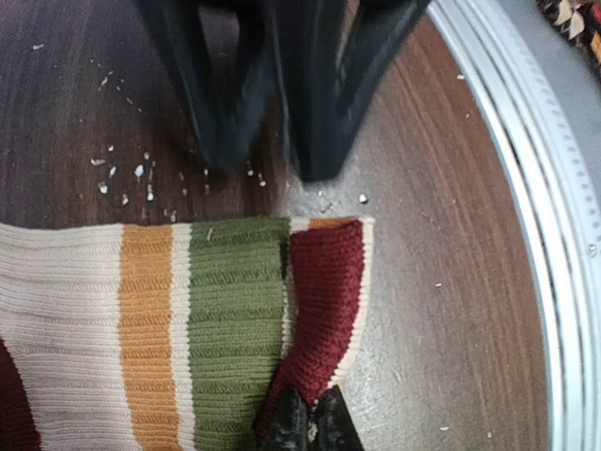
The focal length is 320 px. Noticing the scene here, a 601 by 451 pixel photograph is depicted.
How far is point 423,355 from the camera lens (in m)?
0.118

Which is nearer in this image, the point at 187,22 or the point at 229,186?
the point at 187,22

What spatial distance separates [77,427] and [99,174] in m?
0.090

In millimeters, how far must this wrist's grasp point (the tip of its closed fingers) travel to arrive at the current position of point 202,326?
42

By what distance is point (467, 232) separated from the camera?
0.139 meters

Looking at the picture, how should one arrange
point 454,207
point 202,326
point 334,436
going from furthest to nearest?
point 454,207, point 202,326, point 334,436

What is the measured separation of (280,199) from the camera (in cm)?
11.6

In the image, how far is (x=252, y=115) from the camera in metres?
0.098

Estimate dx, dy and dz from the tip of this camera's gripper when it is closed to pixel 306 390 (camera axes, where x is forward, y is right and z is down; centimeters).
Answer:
(-1.1, -0.2, -0.9)

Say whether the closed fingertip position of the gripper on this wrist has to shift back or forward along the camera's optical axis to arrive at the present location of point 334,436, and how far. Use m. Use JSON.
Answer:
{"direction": "back", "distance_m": 0.029}

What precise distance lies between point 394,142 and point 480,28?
0.179m

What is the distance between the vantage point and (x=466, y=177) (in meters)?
0.148

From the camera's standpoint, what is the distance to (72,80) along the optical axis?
101 millimetres

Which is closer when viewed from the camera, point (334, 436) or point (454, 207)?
point (334, 436)

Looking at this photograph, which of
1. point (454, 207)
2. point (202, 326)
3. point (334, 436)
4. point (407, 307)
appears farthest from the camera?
point (454, 207)

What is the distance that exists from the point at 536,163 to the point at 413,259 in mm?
135

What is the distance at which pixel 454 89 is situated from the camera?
16.5 centimetres

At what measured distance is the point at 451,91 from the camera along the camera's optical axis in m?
0.163

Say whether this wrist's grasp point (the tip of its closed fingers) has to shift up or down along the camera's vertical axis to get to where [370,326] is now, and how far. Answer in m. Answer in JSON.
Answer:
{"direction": "up", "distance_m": 0.019}

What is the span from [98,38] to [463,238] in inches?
7.90

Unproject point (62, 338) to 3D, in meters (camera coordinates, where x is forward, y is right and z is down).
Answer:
(0.078, -0.080, 0.034)

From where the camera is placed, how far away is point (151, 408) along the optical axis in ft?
0.269

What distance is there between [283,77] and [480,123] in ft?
0.507

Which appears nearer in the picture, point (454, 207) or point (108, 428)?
point (108, 428)

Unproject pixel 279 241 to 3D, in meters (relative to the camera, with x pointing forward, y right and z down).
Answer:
(0.105, -0.010, 0.002)

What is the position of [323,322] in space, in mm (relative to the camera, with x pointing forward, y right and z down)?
(90, 4, 26)

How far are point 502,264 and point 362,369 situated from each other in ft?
0.309
